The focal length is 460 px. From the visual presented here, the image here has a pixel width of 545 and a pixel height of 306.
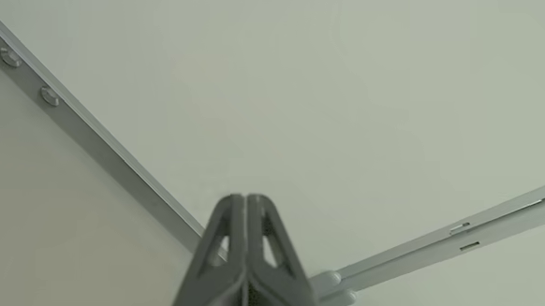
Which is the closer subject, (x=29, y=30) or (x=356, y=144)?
(x=29, y=30)

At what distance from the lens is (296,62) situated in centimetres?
66.1

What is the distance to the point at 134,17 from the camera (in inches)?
24.61

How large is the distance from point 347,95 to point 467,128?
189mm

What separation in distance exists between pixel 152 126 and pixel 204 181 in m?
0.129

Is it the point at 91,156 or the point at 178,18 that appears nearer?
the point at 178,18

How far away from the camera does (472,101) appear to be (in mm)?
692

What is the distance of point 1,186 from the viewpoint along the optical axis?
589 millimetres

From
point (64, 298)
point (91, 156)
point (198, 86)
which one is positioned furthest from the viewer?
point (91, 156)

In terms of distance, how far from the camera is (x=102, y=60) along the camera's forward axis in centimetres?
65.9

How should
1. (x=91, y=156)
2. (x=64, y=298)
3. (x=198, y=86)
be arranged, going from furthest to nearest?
1. (x=91, y=156)
2. (x=198, y=86)
3. (x=64, y=298)

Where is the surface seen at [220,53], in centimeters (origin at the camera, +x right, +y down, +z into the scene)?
(-7.2, -13.9, 65.4)

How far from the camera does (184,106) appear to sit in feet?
2.288

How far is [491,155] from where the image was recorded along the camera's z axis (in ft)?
2.430

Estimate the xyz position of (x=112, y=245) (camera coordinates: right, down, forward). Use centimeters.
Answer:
(-25.7, 15.0, 72.0)

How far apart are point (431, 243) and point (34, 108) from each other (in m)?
0.719

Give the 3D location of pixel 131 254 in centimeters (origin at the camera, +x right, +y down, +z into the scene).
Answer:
(-23.5, 17.0, 74.9)

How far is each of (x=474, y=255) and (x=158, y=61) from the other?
64.5 centimetres

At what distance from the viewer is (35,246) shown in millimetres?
591

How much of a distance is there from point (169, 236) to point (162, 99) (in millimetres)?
295

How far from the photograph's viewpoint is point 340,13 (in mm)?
625

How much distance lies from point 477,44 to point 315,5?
0.223 metres

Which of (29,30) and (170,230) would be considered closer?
(29,30)
